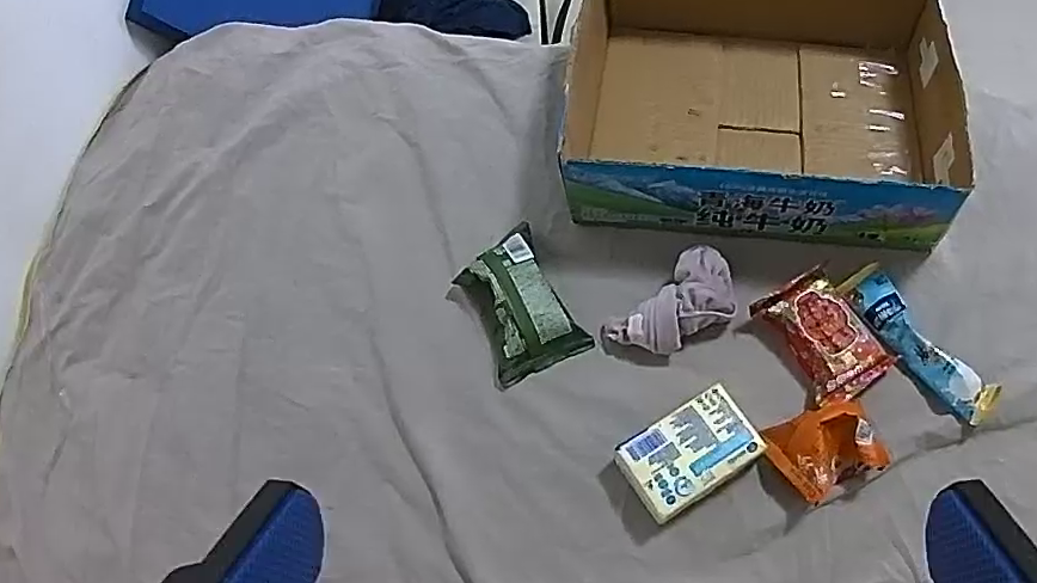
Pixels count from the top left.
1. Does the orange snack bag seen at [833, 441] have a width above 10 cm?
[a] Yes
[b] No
b
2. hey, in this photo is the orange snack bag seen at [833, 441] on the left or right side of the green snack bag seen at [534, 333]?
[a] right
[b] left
a
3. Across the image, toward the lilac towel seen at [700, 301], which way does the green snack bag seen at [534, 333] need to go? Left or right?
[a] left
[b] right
b
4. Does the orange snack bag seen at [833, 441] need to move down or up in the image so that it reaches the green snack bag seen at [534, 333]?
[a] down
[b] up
b
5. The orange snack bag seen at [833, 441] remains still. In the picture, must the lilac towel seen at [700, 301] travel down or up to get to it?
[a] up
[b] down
b
